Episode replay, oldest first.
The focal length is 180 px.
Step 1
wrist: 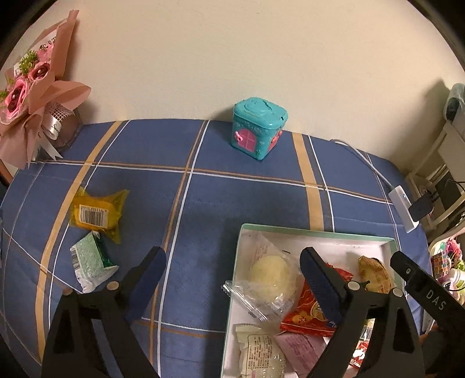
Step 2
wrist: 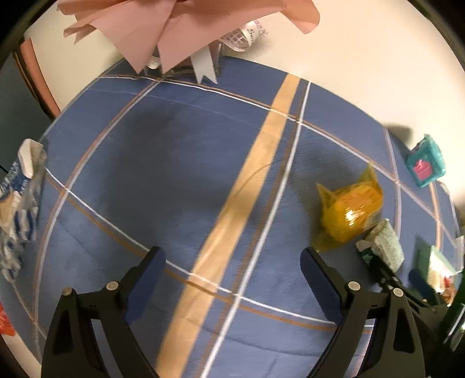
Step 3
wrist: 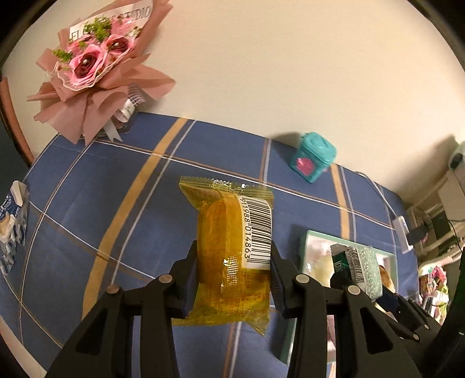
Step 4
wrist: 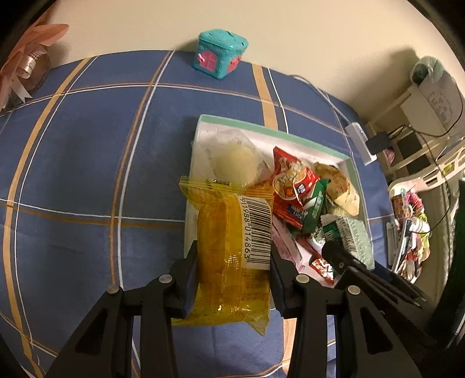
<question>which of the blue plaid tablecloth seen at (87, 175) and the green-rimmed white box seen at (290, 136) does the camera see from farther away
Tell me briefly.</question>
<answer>The green-rimmed white box, by depth.</answer>
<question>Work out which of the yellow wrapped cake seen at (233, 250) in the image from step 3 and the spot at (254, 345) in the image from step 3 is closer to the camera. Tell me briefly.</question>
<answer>The yellow wrapped cake seen at (233, 250) in the image from step 3, it seems.</answer>
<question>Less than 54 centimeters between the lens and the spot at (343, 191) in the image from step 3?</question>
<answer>yes</answer>
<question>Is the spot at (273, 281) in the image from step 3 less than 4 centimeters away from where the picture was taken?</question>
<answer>no</answer>
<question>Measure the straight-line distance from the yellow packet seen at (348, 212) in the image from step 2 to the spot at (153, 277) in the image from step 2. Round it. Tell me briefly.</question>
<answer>Around 16 centimeters, point to point.</answer>
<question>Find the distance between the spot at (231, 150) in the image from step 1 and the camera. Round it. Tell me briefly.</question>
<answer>It's roughly 32 centimeters from the lens.</answer>
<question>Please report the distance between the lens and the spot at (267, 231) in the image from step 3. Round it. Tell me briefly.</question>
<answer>The camera is 10 centimeters from the spot at (267, 231) in the image from step 3.</answer>
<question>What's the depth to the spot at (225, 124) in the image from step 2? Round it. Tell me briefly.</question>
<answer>Estimated at 20 centimeters.</answer>
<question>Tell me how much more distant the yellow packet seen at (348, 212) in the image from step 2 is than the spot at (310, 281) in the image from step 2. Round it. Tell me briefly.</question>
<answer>4 centimeters farther.</answer>
